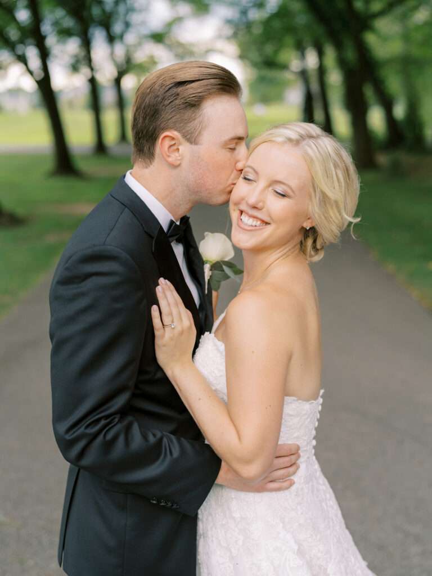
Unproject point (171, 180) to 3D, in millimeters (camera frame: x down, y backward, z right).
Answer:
(-379, -2467, -158)

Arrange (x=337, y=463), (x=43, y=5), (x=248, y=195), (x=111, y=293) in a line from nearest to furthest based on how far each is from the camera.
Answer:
(x=111, y=293), (x=248, y=195), (x=337, y=463), (x=43, y=5)

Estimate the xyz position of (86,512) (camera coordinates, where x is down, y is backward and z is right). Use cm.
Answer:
(79, -246, -46)

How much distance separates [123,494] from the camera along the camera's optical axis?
239 centimetres

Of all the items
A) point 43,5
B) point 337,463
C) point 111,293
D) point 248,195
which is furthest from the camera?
point 43,5

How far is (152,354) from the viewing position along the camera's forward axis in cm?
233

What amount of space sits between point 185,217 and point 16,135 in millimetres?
60005

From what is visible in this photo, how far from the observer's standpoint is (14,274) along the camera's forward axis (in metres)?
11.5

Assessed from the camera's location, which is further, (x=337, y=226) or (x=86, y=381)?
(x=337, y=226)

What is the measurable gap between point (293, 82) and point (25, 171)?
1277 inches

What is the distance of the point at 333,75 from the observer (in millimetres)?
52719

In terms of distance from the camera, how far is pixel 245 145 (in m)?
2.66

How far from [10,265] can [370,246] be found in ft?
22.4

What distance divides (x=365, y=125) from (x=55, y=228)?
1402 centimetres

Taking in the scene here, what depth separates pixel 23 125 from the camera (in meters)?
68.6

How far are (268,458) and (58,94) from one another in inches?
1707

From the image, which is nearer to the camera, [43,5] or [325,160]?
[325,160]

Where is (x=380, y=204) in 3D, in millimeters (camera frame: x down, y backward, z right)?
(-2313, -19328, 4556)

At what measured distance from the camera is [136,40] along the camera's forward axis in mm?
40594

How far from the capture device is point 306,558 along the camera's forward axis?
2.70 m

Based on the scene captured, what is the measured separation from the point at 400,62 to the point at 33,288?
26.9 m

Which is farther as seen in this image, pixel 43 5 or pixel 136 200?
pixel 43 5

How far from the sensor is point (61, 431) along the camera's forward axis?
2186mm
